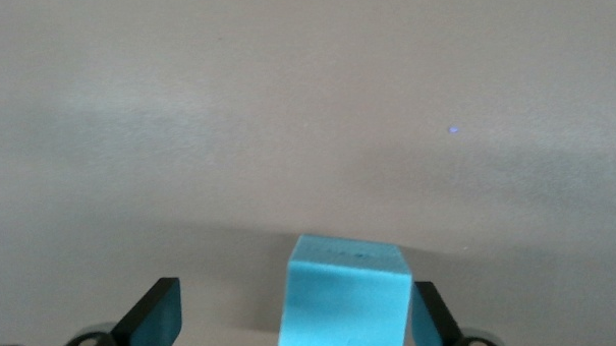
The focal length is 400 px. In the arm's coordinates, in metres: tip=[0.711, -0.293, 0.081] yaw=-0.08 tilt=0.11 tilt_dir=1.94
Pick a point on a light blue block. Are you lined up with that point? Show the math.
Light blue block: at (349, 287)
Where the gripper would land: (303, 281)
Offset right in the image ≈ 0.022 m
Offset up in the image ≈ -0.004 m
Image right, in the arm's axes = (cos(yaw), sin(yaw)) = (cos(-0.08), sin(-0.08)) = (0.997, -0.080)
Image up, in the arm's axes = (-sin(yaw), cos(yaw)) = (0.080, 0.997)
Move = offset right × image right + offset up × image up = 0.022 × (0.997, -0.080) + (-0.004) × (0.080, 0.997) = (0.022, -0.006) m
New position = tip + move = (0.711, -0.293) + (0.022, -0.006) = (0.733, -0.299) m
Length of the move = √(0.022² + (-0.006)²) = 0.023 m
Lined up (within 0.02 m)? 0.023 ≥ 0.02, so no
